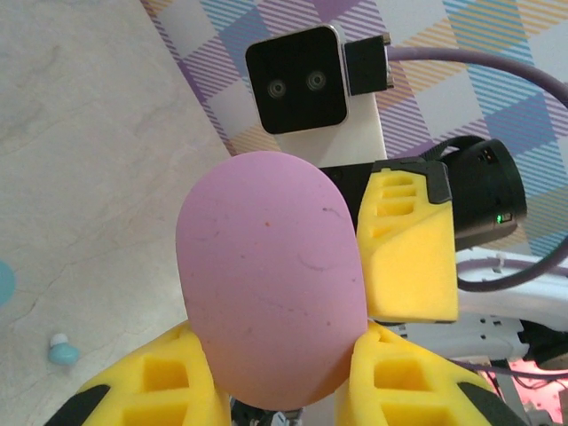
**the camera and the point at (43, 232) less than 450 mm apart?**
yes

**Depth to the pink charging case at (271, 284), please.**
about 7.4 cm

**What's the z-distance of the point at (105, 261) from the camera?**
about 35.6 cm

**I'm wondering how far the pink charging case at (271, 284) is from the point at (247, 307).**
about 0.7 cm

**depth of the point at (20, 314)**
about 27.4 cm

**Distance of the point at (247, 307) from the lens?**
about 7.5 cm

